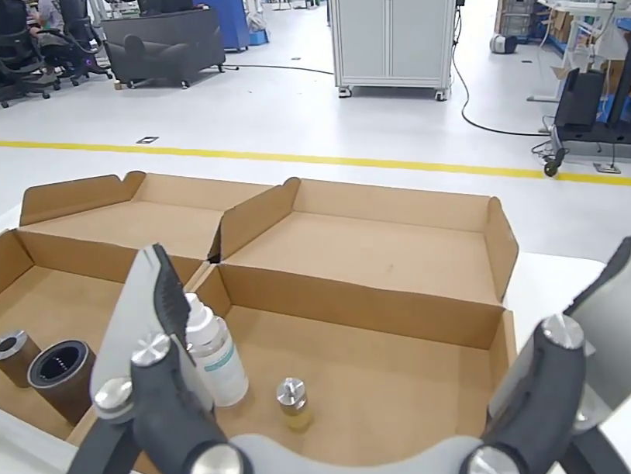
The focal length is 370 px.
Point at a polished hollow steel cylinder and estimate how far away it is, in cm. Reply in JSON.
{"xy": [60, 373], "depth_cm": 33.6}
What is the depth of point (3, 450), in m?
0.319
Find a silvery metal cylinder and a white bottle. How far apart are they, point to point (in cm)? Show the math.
Silvery metal cylinder: at (15, 351), depth ≈ 35.1 cm
White bottle: at (211, 345), depth ≈ 30.7 cm
Offset in the image plane ≈ 22.0 cm
Depth offset = 35.1 − 30.7 = 4.4 cm
Total distance = √(offset in the image plane² + depth offset²) = √(22.0² + 4.4²) = 22.4 cm
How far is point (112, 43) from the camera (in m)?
3.116
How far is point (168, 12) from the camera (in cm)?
323.1
